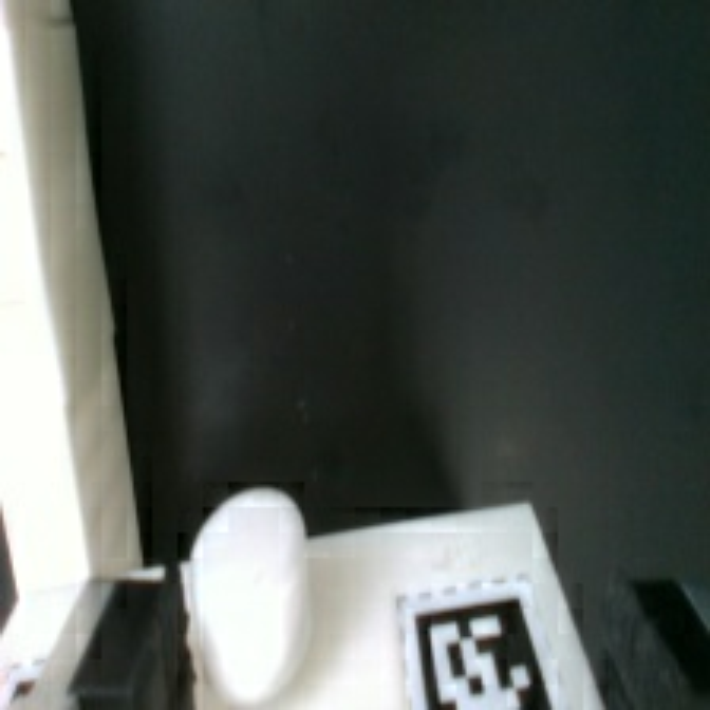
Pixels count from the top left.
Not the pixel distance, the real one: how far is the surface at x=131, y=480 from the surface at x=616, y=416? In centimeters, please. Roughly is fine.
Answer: 16 cm
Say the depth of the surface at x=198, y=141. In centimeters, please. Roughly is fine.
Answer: 14 cm
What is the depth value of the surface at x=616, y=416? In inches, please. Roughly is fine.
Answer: 7 in
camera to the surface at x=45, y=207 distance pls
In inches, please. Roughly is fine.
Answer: 5 in
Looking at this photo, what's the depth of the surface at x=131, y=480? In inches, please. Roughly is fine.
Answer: 6 in
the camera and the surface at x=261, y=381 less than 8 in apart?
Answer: Yep
